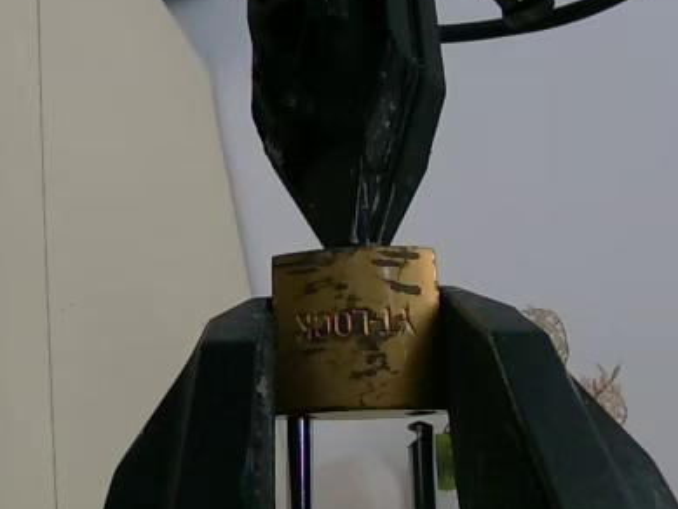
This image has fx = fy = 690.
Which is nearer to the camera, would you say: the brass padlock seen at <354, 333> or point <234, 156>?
brass padlock seen at <354, 333>

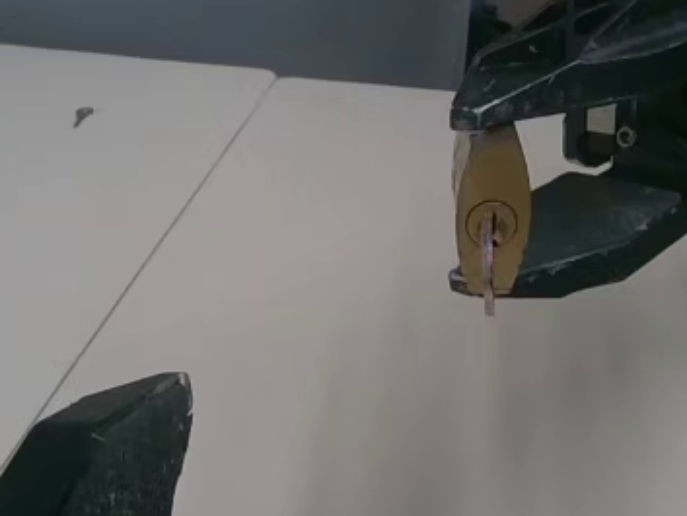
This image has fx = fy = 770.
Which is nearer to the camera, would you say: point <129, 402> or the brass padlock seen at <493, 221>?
point <129, 402>

